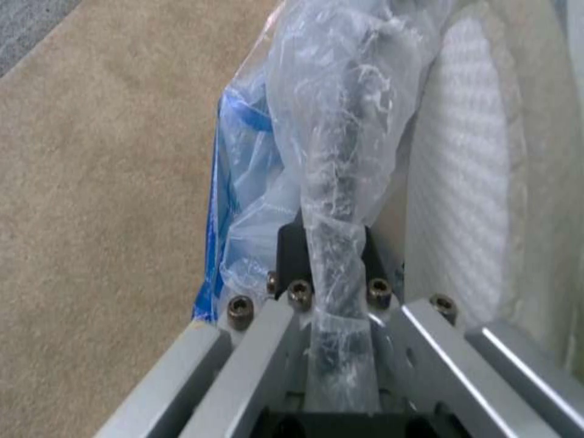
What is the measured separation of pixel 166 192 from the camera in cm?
42.5

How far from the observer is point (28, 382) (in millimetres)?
310

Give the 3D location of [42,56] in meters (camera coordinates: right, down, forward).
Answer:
(-0.419, -0.208, 0.492)

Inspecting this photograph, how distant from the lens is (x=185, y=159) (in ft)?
1.488

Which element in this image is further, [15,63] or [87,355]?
[15,63]

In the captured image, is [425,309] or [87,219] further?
[87,219]

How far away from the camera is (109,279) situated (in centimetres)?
36.5

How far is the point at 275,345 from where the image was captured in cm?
7.7

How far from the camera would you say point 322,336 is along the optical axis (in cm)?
9.3

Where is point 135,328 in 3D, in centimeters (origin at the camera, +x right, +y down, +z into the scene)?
(-18.6, 9.7, 35.0)

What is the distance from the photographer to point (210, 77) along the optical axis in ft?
1.803

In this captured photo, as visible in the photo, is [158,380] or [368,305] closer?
[158,380]

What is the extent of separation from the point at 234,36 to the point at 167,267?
0.402 metres

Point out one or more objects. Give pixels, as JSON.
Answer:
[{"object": "slipper", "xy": [463, 183]}]

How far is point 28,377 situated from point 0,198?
188mm

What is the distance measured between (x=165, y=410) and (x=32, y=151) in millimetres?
496

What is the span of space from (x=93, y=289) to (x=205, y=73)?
343 millimetres

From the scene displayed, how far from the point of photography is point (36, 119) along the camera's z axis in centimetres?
43.5
